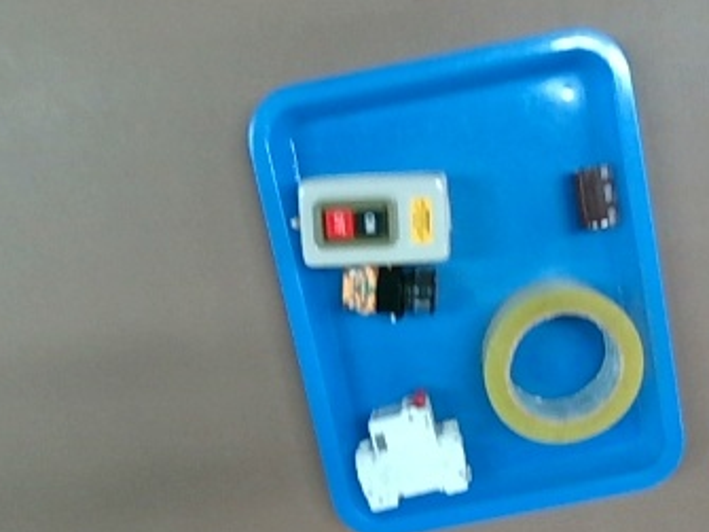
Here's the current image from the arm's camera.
How far does the point at 168,522 lie from the point of view of this shot? 24.9 inches
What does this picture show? A tray on a plain brownish-grey surface holds a roll of tape, a grey switch box with red and black buttons, and a few small electrical-looking parts.
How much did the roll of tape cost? The photo can't tell us that.
Roughly how far is the point at 426,136 from the tape located at 508,380 in the actual scene? 7.1 inches
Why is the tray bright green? It isn't green; the tray is blue.
